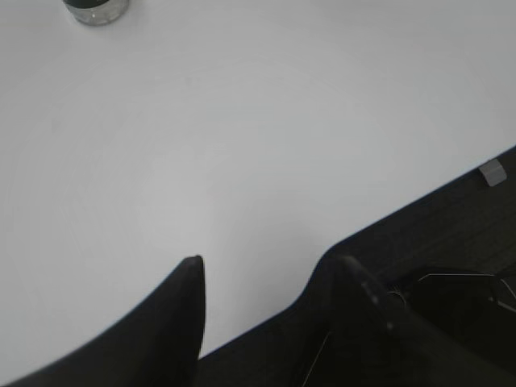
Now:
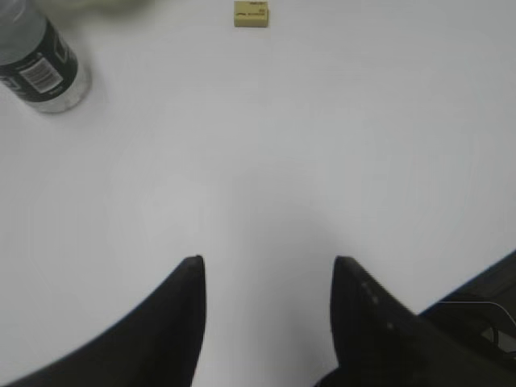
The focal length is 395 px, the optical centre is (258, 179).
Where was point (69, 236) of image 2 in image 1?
[108, 126]
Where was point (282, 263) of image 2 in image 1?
[300, 154]
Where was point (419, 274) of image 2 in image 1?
[424, 166]
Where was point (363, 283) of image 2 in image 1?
on the gripper
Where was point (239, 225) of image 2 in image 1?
[262, 122]
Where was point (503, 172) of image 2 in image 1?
[502, 85]
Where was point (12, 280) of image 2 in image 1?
[56, 160]
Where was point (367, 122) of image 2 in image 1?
[379, 41]
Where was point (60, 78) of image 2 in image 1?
out of view
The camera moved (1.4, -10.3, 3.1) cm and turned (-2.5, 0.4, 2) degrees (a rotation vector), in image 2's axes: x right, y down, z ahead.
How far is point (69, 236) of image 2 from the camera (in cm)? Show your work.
In image 1: (108, 126)
Lens distortion: small
Without the rotation = (108, 126) rotated by (2.5, -0.4, -2) degrees = (102, 114)
Shift in y = 114 - 236 = -122 px
Pixels from centre = 114 - 179 = -65 px
Depth = (focal length * move down - pixels from centre * move ahead) / shift = (395 * (-10.3) - (-65) * 3.1) / (-122) = (-4068.5 - (-201.5)) / (-122) = -3867 / (-122) = 31.7 cm
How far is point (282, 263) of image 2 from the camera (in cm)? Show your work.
In image 1: (300, 154)
Lens distortion: small
Without the rotation = (300, 154) rotated by (2.5, -0.4, -2) degrees = (296, 135)
Shift in y = 135 - 263 = -128 px
Pixels from centre = 135 - 179 = -44 px
Depth = (focal length * move down - pixels from centre * move ahead) / shift = (395 * (-10.3) - (-44) * 3.1) / (-128) = (-4068.5 - (-136.4)) / (-128) = -3932.1 / (-128) = 30.7 cm
